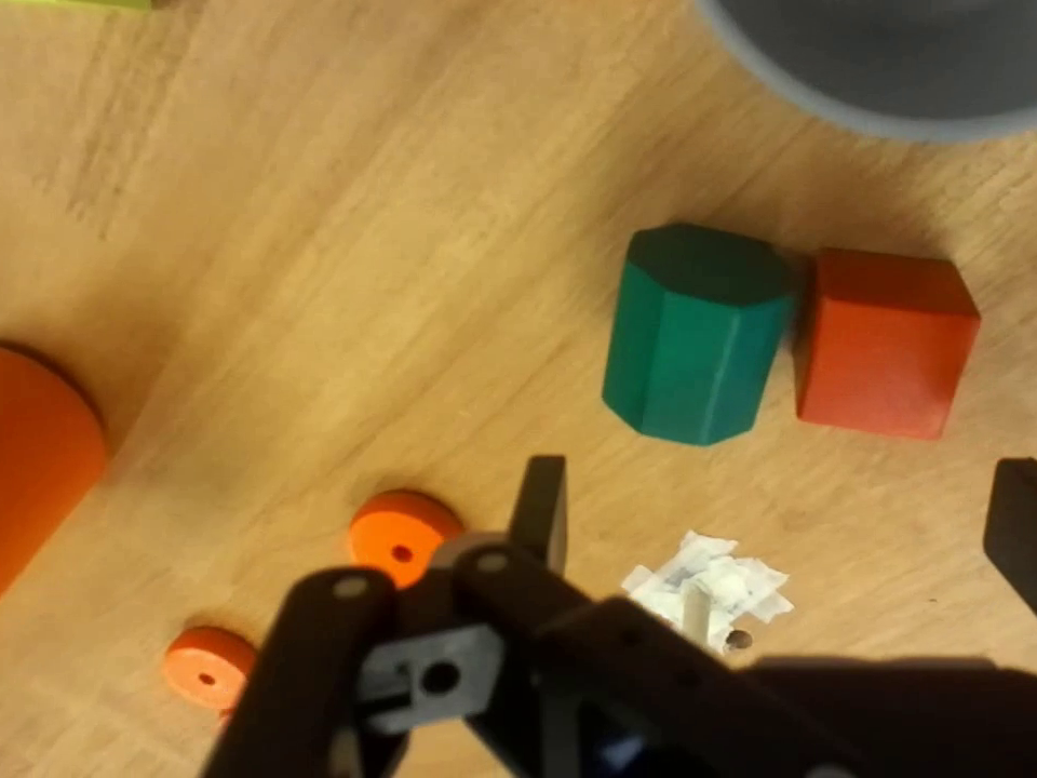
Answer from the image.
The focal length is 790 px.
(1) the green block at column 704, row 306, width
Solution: Best guess: 36 mm.
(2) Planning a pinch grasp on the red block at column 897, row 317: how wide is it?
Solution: Maybe 33 mm.
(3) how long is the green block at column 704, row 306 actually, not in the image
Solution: Approximately 50 mm.
